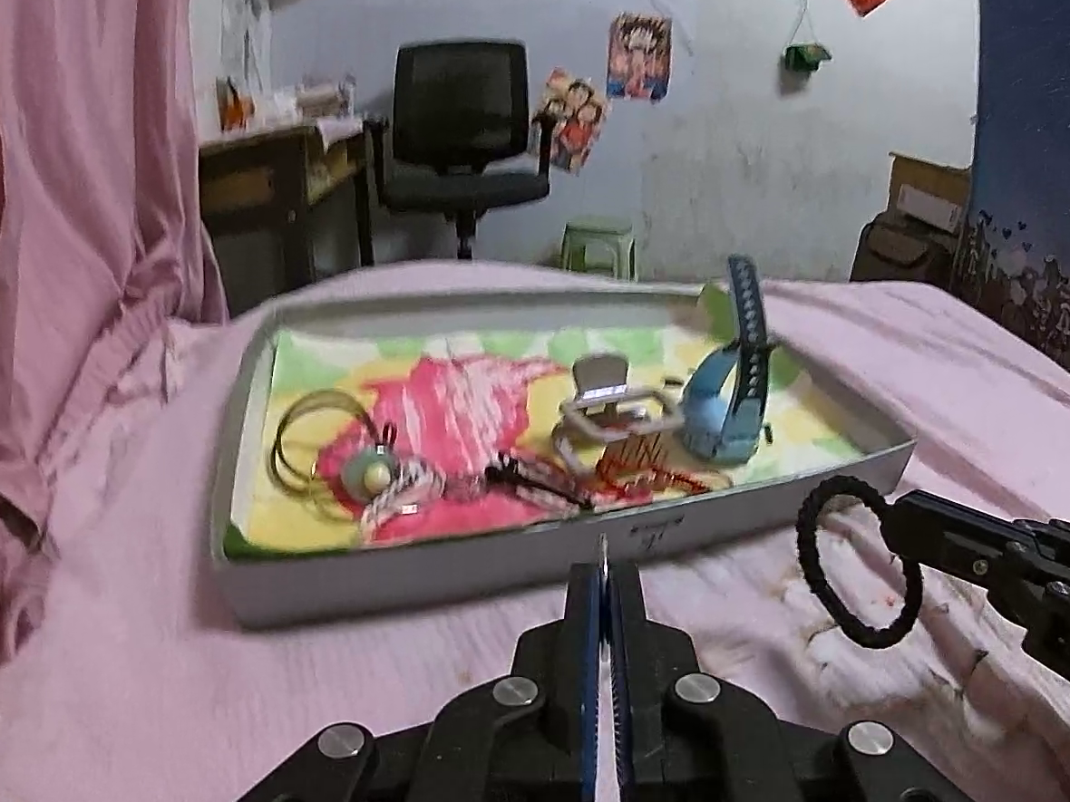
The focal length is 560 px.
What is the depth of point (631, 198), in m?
2.085
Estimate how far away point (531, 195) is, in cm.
147.4
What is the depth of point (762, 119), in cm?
202.5
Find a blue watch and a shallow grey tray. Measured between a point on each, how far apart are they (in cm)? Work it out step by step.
Blue watch: at (723, 430), depth ≈ 28.1 cm
Shallow grey tray: at (269, 590), depth ≈ 15.6 cm
Offset in the image plane ≈ 17.9 cm
Depth offset = 28.1 - 15.6 = 12.5 cm
Total distance = √(offset in the image plane² + depth offset²) = √(17.9² + 12.5²) = 21.8 cm
